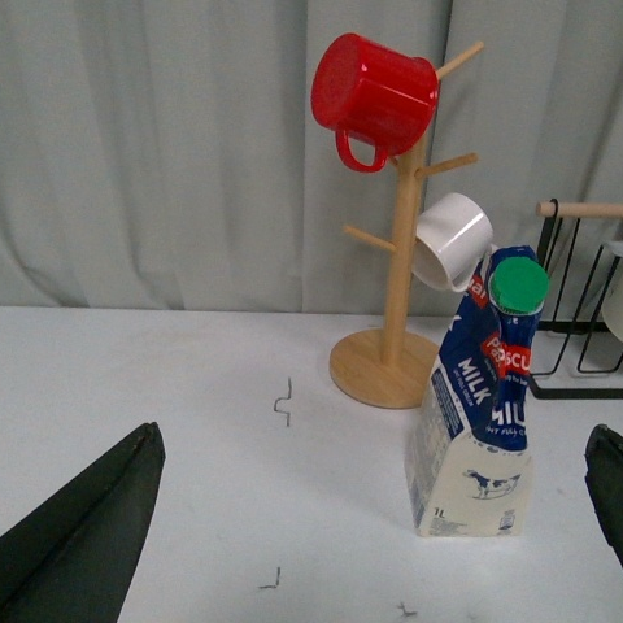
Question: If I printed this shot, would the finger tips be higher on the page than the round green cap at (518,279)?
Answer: No.

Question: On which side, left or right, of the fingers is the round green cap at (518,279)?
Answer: The side of the gripper that the round green cap at (518,279) is on is the right.

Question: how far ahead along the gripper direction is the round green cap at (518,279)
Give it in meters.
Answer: Measured along the approach axis, the fingertips are short of the round green cap at (518,279) by 0.178 meters.

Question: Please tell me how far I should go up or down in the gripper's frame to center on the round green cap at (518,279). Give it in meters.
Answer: In the gripper's frame, the vertical correction needed to align with the round green cap at (518,279) is 0.053 meters down.

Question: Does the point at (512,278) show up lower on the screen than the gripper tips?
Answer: No.

